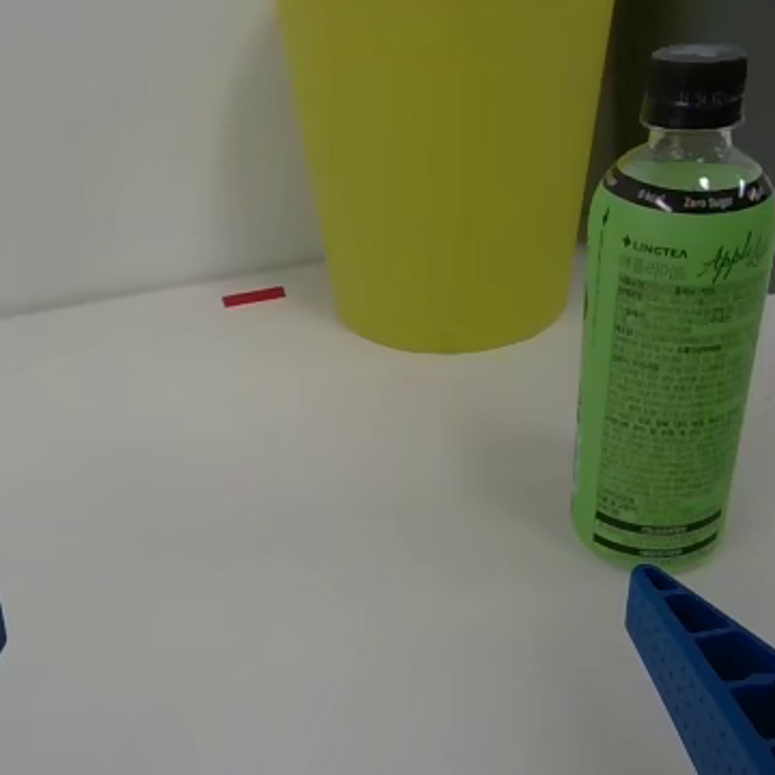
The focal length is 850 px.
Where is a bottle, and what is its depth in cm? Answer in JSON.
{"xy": [681, 250], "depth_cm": 27.8}
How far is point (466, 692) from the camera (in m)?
0.308
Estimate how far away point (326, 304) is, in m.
0.601
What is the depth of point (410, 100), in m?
0.436
